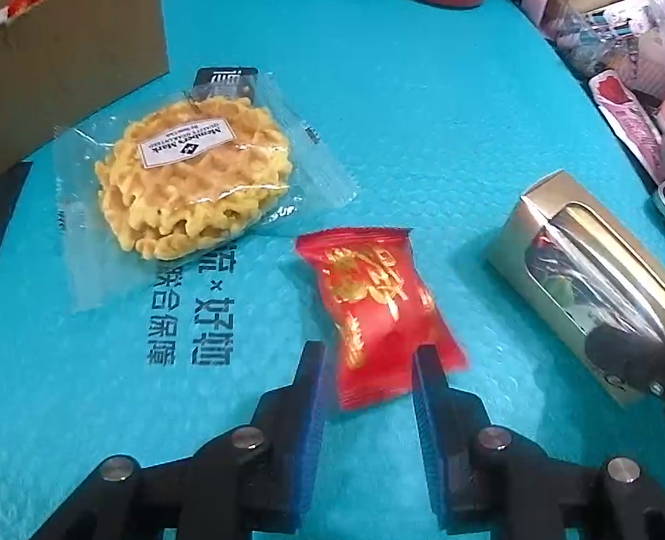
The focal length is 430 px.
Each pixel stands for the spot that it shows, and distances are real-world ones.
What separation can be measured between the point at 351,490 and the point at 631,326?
4.83 inches

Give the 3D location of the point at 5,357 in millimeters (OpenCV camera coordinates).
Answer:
(-143, 40, 145)

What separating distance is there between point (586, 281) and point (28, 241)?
0.25m

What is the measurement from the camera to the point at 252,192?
0.563 ft

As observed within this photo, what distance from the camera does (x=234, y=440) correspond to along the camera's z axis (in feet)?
0.26

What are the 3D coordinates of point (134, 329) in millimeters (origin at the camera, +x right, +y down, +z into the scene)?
(-80, 25, 161)

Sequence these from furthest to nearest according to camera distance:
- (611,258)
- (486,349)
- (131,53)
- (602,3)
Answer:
1. (602,3)
2. (131,53)
3. (486,349)
4. (611,258)

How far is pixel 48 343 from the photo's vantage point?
15.2 centimetres

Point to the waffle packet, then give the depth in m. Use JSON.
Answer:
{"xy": [194, 190], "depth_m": 0.164}

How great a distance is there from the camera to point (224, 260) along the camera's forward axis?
0.595ft

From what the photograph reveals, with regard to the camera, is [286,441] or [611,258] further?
[611,258]

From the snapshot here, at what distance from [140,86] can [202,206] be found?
0.13 m

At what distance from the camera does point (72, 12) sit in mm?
152

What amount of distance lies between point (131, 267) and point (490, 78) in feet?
0.85

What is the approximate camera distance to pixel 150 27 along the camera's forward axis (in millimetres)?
200

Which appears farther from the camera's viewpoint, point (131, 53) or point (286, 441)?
point (131, 53)

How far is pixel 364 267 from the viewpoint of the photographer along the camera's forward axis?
151 millimetres

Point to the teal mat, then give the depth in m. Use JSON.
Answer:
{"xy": [438, 106], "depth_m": 0.246}

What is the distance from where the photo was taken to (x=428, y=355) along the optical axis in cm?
11.2
